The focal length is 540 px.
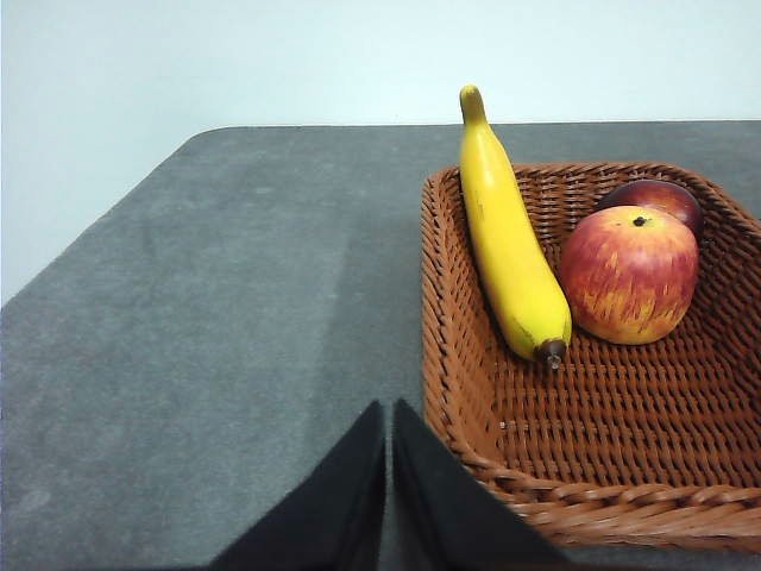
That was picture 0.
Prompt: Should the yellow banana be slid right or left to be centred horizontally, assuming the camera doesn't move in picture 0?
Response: Left

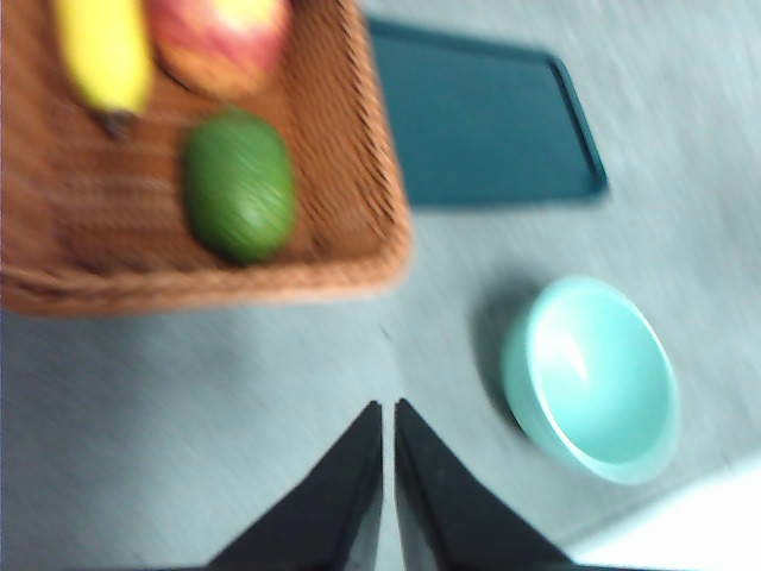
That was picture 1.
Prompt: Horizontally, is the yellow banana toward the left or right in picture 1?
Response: Left

